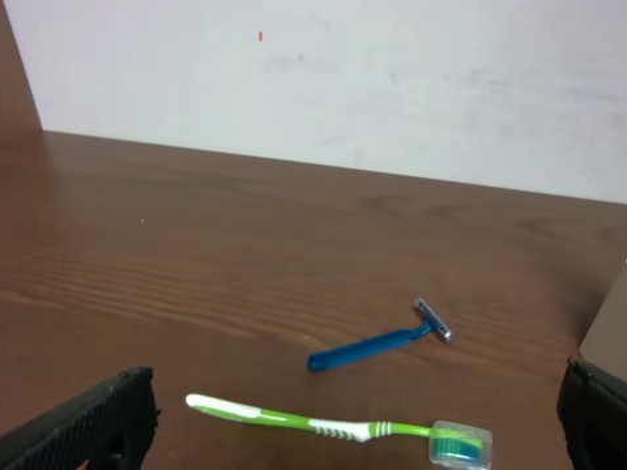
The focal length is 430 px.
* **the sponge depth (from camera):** not in the image
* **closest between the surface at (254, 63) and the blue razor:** the blue razor
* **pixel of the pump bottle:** not in view
